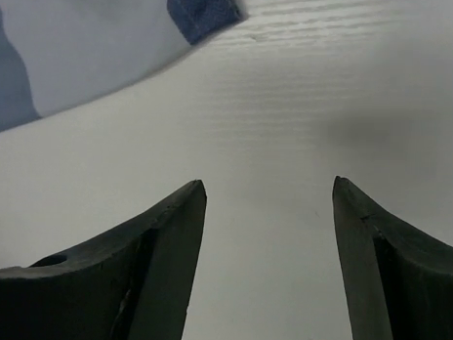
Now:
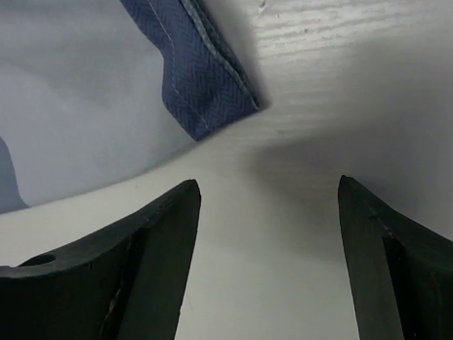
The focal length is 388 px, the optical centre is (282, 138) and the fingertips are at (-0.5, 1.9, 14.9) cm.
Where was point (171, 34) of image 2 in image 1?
out of view
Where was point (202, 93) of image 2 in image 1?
[198, 3]
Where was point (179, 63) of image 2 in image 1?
out of view
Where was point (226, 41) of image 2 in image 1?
out of view
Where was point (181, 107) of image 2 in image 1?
[180, 15]
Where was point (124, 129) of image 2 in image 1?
[132, 38]
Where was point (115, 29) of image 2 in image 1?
out of view
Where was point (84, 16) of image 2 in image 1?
out of view
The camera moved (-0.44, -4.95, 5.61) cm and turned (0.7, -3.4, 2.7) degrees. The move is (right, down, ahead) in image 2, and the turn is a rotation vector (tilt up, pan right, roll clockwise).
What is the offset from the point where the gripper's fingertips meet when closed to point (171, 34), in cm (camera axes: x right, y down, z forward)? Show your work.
Match in image 1: out of view, so can't triangulate
Estimated depth: about 14.7 cm
Right of the camera = (x - centre x) * depth / focal length = (171 - 282) * 14.7 / 388 = -4.2 cm
Down from the camera = (y - centre y) * depth / focal length = (34 - 138) * 14.7 / 388 = -3.9 cm
From the fingertips = (right, down, depth) - fingertips = (-4.2, -3.9, 14.7) - (-0.5, 1.9, 14.9) = (-3.7, -5.8, -0.2) cm
Would closing now pinch that exact spot? no
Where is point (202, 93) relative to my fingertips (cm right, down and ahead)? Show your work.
Match in image 1: (198, 3)
Lens distortion: small
Corrected for the turn = (198, 3) rotated by (-0.7, 3.4, -2.7) degrees = (216, 13)
Shift in y = 13 - 93 = -80 px
Pixels from centre = 13 - 138 = -125 px
Depth = (focal length * move down - pixels from centre * move ahead) / shift = (388 * (-4.95) - (-125) * 5.61) / (-80) = (-1920.6 - (-701.25)) / (-80) = -1219.35 / (-80) = 15.2 cm
Right of the camera = (x - centre x) * depth / focal length = (202 - 282) * 15.2 / 388 = -3.1 cm
Down from the camera = (y - centre y) * depth / focal length = (93 - 138) * 15.2 / 388 = -1.8 cm
From the fingertips = (right, down, depth) - fingertips = (-3.1, -1.8, 15.2) - (-0.5, 1.9, 14.9) = (-2.6, -3.7, 0.3) cm
Would closing now pinch that exact spot? no
